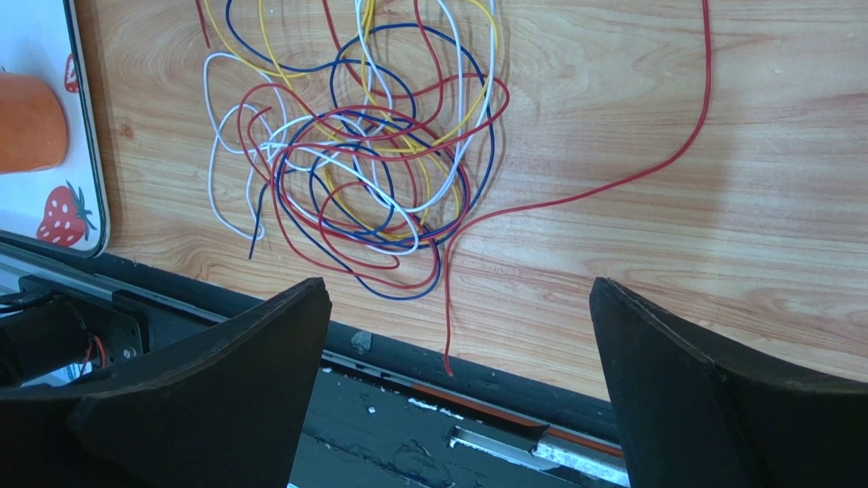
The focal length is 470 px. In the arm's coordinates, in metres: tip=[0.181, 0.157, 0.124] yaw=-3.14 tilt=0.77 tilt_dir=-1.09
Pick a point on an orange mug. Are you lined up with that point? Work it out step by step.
Orange mug: pixel (33, 130)
Spot straight below the gripper: (547, 224)
Offset right in the picture ≈ -0.424 m
Offset up in the picture ≈ 0.054 m
Picture right, in the arm's axes = (cos(yaw), sin(yaw)) = (cos(-3.14), sin(-3.14)) = (-1.000, -0.002)
Picture up, in the arm's axes = (-sin(yaw), cos(yaw)) = (0.002, -1.000)
Move = offset right × picture right + offset up × picture up = -0.424 × (-1.000, -0.002) + 0.054 × (0.002, -1.000) = (0.424, -0.053) m
Target = tip + move = (0.181, 0.157) + (0.424, -0.053) = (0.605, 0.104) m
Length of the move = √(0.424² + (-0.053)²) = 0.427 m
Lined up (within 0.02 m)? 0.427 ≥ 0.02, so no
